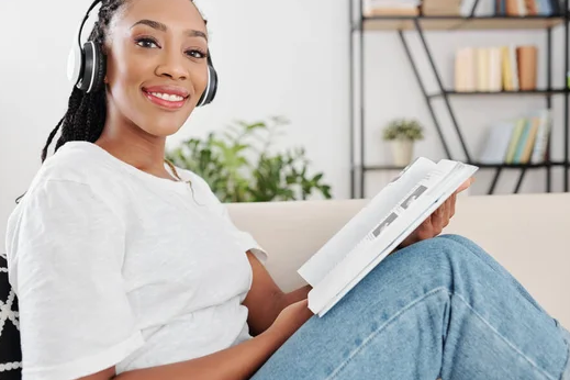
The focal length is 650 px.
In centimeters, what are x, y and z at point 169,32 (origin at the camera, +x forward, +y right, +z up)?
(106, -19, 26)

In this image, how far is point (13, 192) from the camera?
3361 millimetres

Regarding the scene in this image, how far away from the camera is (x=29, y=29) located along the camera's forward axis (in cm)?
329

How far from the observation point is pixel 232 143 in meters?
3.39

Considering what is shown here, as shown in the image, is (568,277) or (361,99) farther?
(361,99)

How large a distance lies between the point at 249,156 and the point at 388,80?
852mm

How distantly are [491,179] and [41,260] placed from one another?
3146 millimetres

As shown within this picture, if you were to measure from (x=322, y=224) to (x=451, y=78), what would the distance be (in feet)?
7.66

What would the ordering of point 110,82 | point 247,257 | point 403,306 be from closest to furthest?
point 403,306, point 110,82, point 247,257

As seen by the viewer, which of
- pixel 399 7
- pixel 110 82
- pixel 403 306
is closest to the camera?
pixel 403 306

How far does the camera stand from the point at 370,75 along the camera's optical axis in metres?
3.48

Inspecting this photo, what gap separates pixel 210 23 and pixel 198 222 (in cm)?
249

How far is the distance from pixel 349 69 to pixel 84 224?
2.77 metres

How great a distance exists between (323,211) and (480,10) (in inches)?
97.5

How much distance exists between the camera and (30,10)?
3.29m

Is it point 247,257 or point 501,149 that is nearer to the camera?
point 247,257

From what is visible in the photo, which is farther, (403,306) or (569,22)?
(569,22)

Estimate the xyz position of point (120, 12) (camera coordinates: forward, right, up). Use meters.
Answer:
(1.08, -0.28, 0.30)

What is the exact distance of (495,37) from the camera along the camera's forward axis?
3.50m

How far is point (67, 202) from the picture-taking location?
2.77ft

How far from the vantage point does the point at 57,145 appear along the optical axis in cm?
120

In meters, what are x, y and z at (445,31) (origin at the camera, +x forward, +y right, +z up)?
(3.47, 0.86, 0.85)

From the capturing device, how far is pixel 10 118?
331cm
